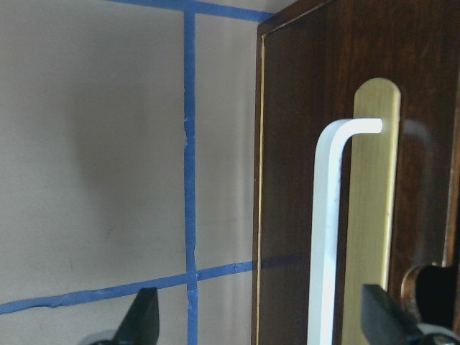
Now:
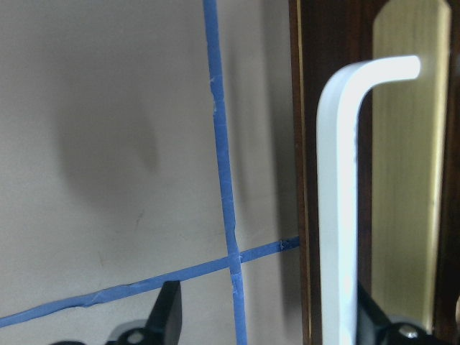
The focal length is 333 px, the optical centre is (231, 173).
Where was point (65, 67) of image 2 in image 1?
[63, 98]
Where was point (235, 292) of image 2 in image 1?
[190, 307]
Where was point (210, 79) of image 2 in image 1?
[185, 119]
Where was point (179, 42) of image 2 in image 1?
[160, 87]
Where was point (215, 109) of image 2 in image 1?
[186, 144]
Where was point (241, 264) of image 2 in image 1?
[198, 282]
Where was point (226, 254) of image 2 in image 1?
[185, 271]
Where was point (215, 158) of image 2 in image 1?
[183, 185]
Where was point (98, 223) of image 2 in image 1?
[73, 233]
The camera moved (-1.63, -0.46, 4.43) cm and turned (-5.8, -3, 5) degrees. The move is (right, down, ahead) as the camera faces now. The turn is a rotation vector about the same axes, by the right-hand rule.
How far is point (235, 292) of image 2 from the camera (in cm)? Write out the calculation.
Same point in image 1: (190, 307)
Lens distortion: small
With the camera's turn undone = (190, 307) rotated by (5.8, 3, -5) degrees = (219, 271)
Parallax in y = 271 - 292 = -21 px
Pixels from centre = 271 - 173 = 98 px
Depth = (focal length * move down - pixels from centre * move ahead) / parallax = (333 * (-0.46) - 98 * 4.43) / (-21) = (-153.18 - 434.14) / (-21) = -587.32 / (-21) = 28.0 cm
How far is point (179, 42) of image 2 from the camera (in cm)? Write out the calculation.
Same point in image 1: (160, 87)
Lens distortion: small
With the camera's turn undone = (160, 87) rotated by (5.8, 3, -5) degrees = (167, 57)
Parallax in y = 57 - 42 = 15 px
Pixels from centre = 57 - 173 = -116 px
Depth = (focal length * move down - pixels from centre * move ahead) / parallax = (333 * (-0.46) - (-116) * 4.43) / 15 = (-153.18 - (-513.88)) / 15 = 360.7 / 15 = 24.0 cm
